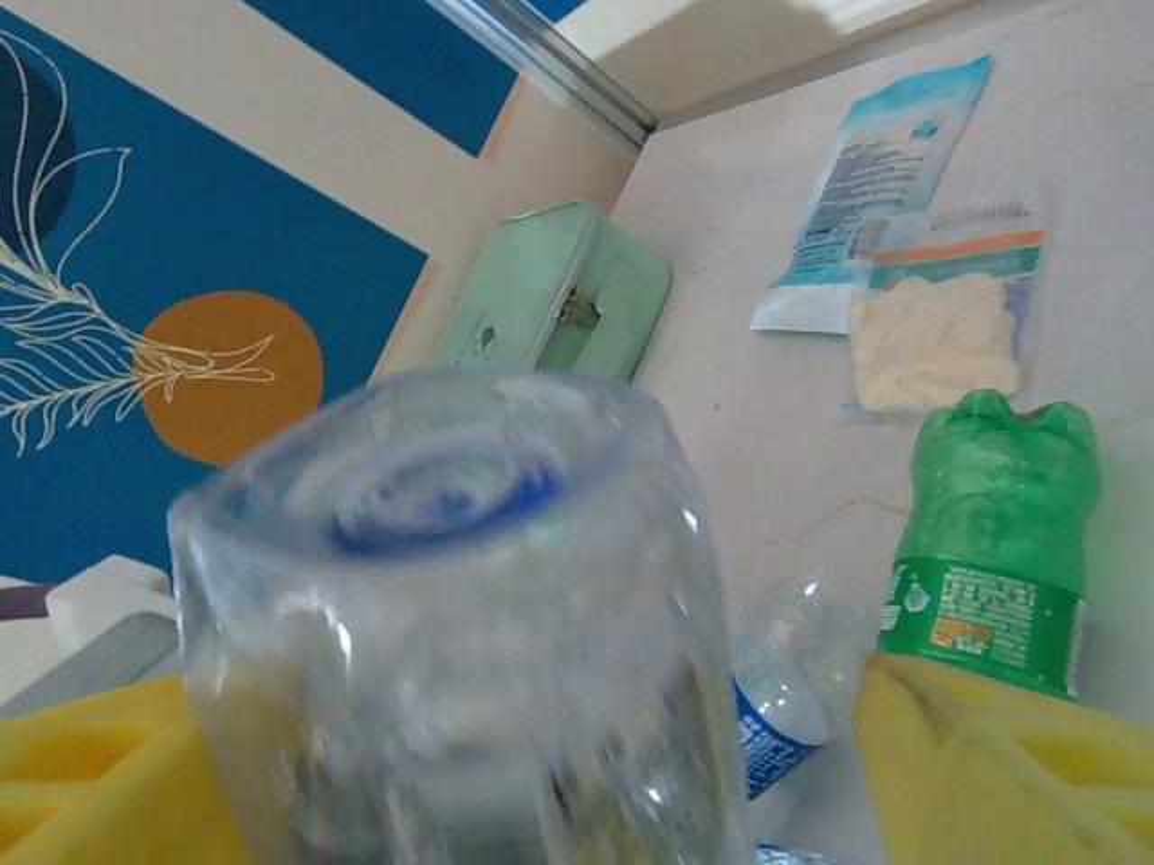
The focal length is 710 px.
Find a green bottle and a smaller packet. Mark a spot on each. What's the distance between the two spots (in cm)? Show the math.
Green bottle: at (999, 534), depth ~ 23.4 cm
Smaller packet: at (938, 316), depth ~ 34.0 cm
Gap in the image plane ~ 9.7 cm
Depth gap = 34.0 - 23.4 = 10.6 cm
Straight-line distance = sqrt(gap in the image plane**2 + depth gap**2) = sqrt(9.7**2 + 10.6**2) = 14.4 cm
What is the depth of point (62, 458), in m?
0.58
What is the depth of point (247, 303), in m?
0.63
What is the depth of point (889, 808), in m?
0.08
